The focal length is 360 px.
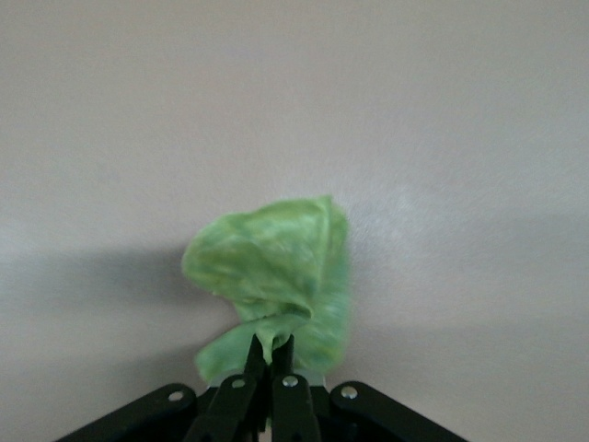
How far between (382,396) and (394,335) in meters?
0.082

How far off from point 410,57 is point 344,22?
1.67 inches

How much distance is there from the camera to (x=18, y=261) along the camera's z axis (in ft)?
0.613

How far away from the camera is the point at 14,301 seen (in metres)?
0.185

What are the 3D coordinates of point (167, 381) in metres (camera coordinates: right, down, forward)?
(-0.067, 0.082, 0.183)

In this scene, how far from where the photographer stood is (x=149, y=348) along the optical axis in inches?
7.26

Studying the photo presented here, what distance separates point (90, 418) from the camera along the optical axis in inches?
7.12

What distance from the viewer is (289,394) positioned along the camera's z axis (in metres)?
0.108

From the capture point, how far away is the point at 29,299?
0.185 m

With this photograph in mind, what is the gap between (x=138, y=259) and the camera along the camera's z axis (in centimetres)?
18.8

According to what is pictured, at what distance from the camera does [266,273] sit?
0.176m

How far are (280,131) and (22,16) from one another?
0.158 m

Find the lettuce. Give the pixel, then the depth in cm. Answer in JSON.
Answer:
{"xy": [277, 276], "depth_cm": 17.5}

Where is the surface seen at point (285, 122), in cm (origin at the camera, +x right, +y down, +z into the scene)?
(-0.6, -5.5, 19.6)

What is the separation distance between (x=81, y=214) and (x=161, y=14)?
120 millimetres
